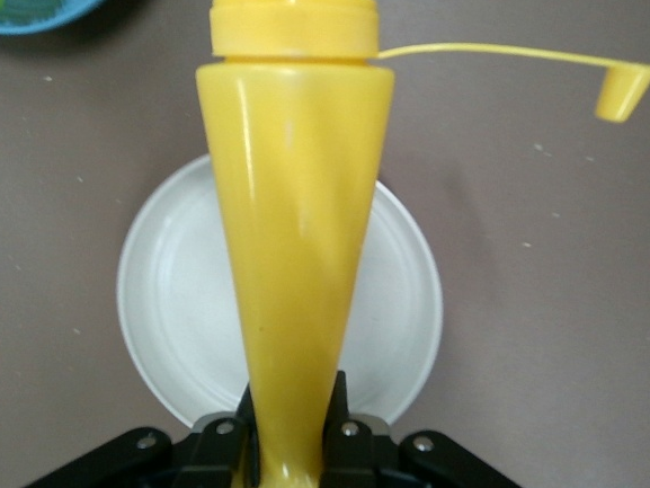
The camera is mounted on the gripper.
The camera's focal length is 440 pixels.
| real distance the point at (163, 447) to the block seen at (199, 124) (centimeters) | No block visible. |
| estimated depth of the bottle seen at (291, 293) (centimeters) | 10 |
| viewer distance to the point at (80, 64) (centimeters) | 28 |
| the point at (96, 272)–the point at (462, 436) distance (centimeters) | 27 |
